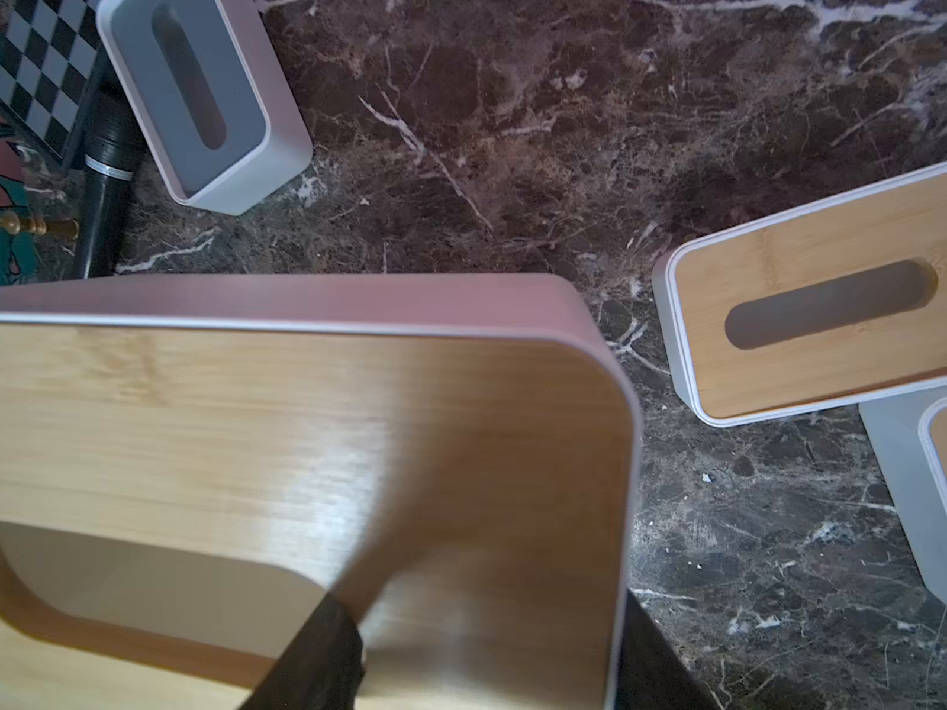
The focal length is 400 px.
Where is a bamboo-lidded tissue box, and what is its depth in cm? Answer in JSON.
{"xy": [851, 299], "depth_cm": 25.6}
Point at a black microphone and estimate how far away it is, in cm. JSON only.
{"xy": [113, 139], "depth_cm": 39.8}
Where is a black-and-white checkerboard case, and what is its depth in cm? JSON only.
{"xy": [54, 60], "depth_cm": 40.1}
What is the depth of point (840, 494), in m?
0.324
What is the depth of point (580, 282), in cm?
34.9
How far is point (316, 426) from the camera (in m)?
0.070
